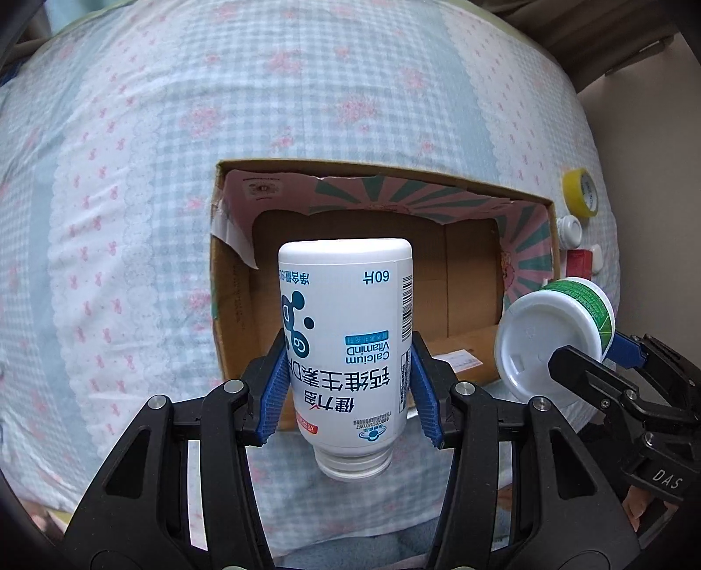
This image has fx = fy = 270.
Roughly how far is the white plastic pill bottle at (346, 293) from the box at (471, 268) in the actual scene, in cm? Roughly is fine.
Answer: 26 centimeters
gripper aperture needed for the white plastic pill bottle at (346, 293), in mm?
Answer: 42 millimeters
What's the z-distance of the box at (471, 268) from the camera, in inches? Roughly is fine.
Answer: 12 inches
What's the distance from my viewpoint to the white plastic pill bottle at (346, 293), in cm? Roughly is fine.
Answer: 8 centimeters
